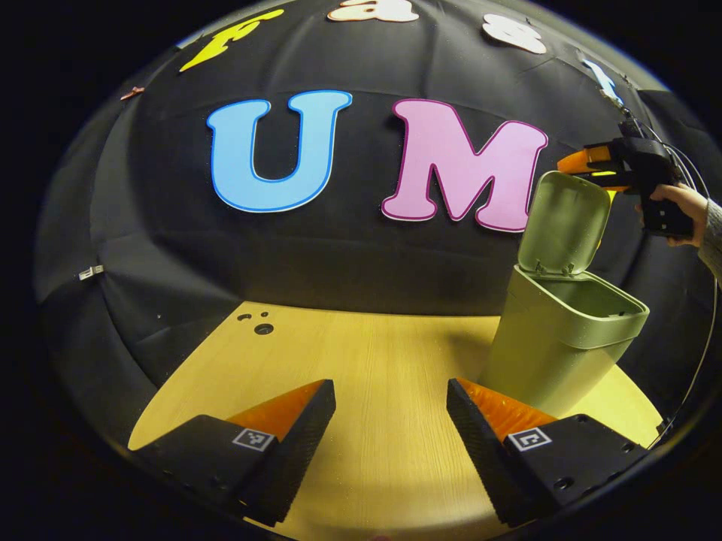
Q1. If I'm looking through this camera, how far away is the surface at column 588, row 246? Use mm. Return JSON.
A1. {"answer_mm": 295}

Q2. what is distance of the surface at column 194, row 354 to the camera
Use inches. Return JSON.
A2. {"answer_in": 17.5}

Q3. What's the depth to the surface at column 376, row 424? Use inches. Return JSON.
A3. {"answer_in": 12.6}

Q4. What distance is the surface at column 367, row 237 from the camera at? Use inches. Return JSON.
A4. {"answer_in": 20.3}

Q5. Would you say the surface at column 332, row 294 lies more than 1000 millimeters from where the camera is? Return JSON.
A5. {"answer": false}

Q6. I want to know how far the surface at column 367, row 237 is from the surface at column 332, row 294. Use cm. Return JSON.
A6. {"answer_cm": 20.0}

